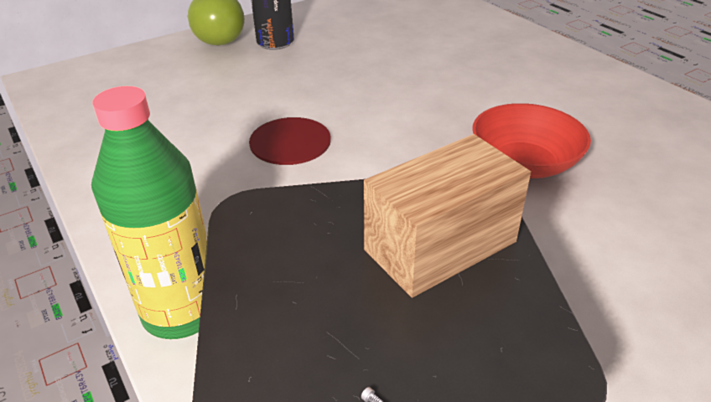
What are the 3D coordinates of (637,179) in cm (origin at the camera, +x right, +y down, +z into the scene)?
(27.8, -2.1, 59.5)

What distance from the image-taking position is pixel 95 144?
658 mm

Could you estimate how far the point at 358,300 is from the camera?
323 mm

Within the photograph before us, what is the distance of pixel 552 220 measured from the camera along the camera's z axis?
54.9 centimetres

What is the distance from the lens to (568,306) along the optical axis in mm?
318

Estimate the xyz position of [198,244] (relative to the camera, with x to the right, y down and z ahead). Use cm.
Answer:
(-10.9, 3.0, 41.8)

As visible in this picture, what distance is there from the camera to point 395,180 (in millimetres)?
320

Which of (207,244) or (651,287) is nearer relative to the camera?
(207,244)

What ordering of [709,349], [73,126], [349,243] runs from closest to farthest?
[349,243]
[709,349]
[73,126]

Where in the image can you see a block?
(443,212)

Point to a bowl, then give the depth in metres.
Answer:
[534,136], 0.641 metres

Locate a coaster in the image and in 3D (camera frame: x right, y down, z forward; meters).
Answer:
(289, 141), at (-0.071, -0.065, 0.650)

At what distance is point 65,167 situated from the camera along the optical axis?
62.6 centimetres

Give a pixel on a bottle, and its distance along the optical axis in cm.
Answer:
[150,214], 37.7 cm

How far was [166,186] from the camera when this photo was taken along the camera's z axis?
37.5cm

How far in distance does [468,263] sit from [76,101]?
58.3 cm

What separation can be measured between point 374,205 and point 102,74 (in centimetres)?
60.0

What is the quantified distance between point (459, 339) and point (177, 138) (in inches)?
18.14

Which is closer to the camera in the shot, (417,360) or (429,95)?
(417,360)

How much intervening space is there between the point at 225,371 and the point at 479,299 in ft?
0.446

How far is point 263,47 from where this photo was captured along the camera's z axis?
0.833m
